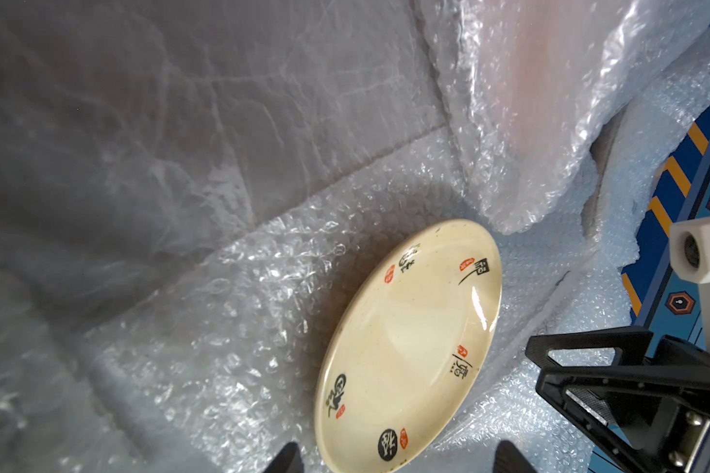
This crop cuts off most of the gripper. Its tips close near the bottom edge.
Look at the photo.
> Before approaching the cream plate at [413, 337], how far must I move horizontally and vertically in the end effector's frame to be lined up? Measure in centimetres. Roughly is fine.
right by 1 cm, down by 4 cm
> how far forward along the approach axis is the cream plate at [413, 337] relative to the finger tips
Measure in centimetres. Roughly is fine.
around 11 cm
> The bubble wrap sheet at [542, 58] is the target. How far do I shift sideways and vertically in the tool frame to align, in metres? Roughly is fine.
right by 0.06 m, up by 0.10 m
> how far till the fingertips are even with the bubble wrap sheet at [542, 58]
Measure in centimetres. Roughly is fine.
around 10 cm
